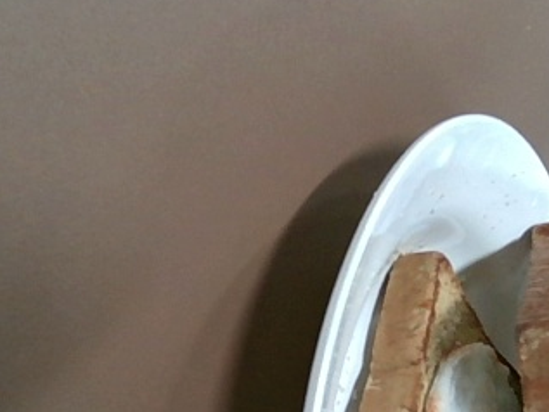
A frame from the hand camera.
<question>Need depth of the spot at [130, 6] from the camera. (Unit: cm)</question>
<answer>14.5 cm.</answer>
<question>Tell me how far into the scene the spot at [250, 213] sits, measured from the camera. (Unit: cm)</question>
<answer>16.7 cm from the camera.</answer>
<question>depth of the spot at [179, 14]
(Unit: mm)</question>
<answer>The camera is 155 mm from the spot at [179, 14].</answer>
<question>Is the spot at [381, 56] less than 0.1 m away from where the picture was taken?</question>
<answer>No</answer>
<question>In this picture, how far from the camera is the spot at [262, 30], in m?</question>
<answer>Maybe 0.178 m.</answer>
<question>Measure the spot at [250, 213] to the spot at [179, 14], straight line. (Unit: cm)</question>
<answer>4.8 cm or so.</answer>
